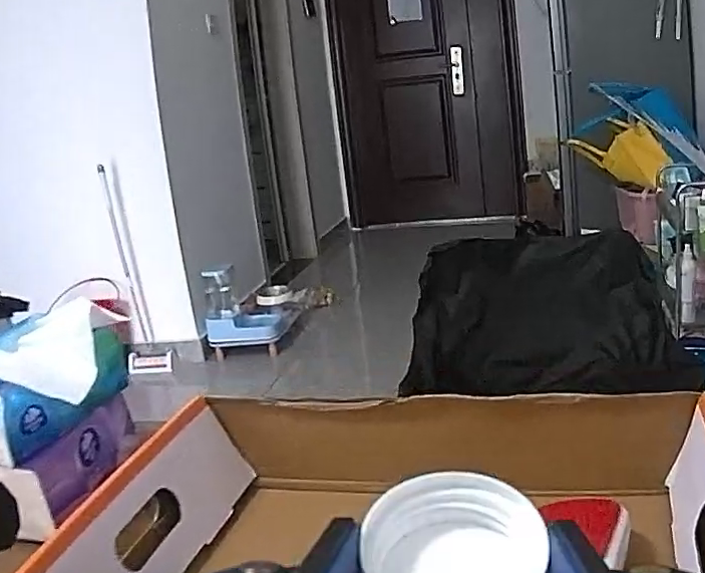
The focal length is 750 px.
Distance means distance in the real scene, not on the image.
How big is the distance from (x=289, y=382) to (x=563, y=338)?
1383mm

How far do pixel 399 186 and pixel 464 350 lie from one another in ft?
11.320

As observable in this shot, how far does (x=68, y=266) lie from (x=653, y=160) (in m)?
2.311

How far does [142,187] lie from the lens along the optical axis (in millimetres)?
2818

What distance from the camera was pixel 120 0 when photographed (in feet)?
8.603

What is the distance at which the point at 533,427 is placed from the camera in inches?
17.23

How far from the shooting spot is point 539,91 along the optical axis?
4.466 m

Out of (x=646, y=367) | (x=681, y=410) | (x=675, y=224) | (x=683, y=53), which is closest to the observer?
(x=681, y=410)

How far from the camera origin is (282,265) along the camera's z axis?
13.078ft

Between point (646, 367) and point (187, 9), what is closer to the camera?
point (646, 367)

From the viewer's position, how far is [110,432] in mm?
551

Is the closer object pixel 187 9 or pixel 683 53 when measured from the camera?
pixel 683 53

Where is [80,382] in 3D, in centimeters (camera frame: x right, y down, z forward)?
(-18.6, 6.1, 48.3)

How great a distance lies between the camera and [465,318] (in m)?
1.501

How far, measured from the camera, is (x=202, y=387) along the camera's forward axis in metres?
2.735

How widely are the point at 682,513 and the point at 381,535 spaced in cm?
30.2

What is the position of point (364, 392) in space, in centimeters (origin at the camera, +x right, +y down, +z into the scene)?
(3.9, 35.5, 249.4)

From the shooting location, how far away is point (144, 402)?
269.8 centimetres

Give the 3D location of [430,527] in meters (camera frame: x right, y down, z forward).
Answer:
(0.015, 0.048, 0.143)

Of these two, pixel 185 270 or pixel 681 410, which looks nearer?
pixel 681 410

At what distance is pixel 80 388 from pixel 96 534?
134 mm

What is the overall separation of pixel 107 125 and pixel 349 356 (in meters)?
1.309

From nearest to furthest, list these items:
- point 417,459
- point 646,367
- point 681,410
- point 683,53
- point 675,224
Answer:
point 681,410
point 417,459
point 646,367
point 675,224
point 683,53
